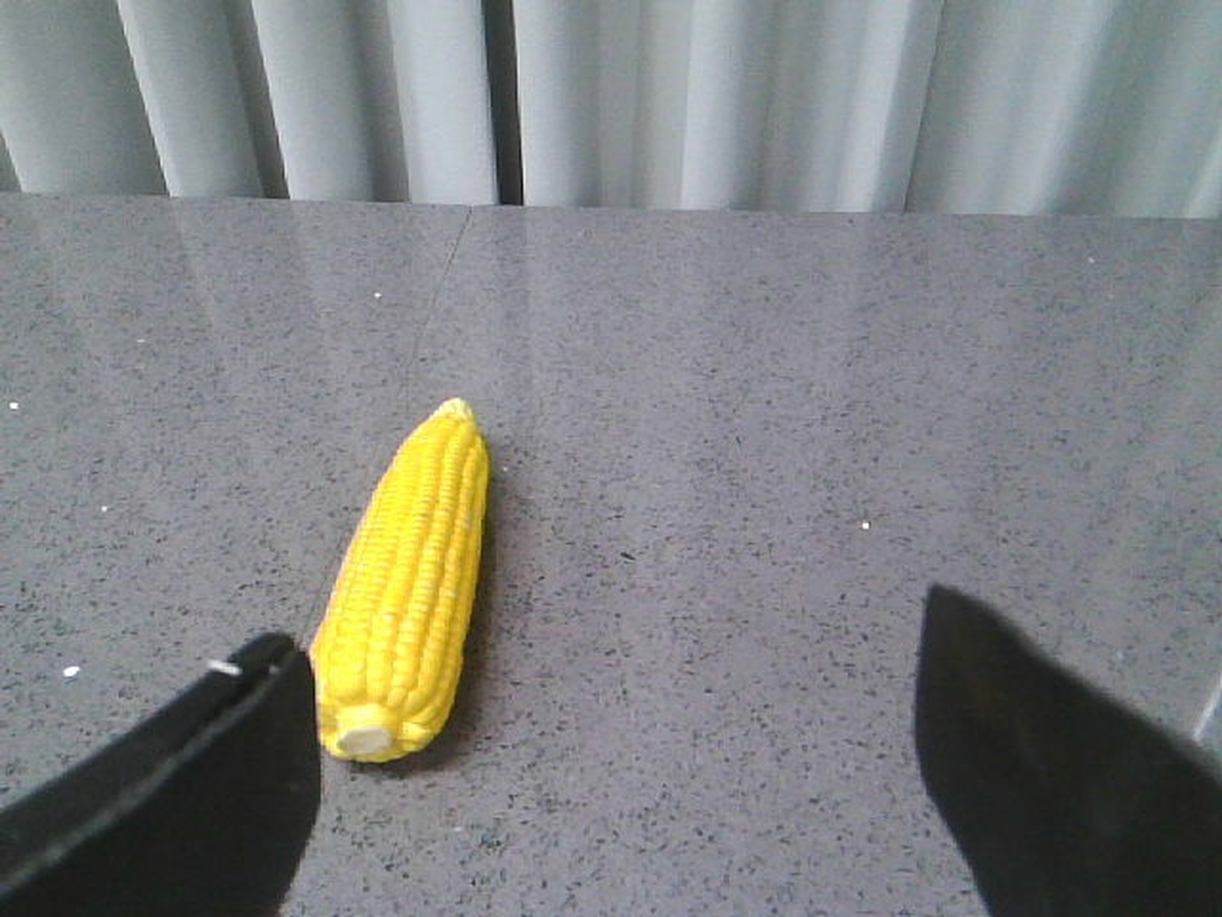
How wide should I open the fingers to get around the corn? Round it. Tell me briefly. The width of the corn is 5cm.
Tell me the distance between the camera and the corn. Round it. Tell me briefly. The camera is separated from the corn by 30cm.
